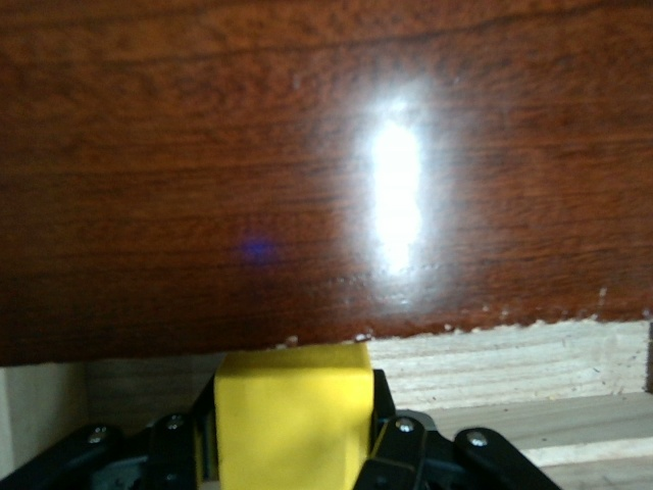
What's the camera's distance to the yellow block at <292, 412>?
About 12.5cm.

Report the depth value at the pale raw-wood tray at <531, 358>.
Around 20.9cm.

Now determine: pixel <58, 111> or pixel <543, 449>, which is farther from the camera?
It would be pixel <543, 449>.

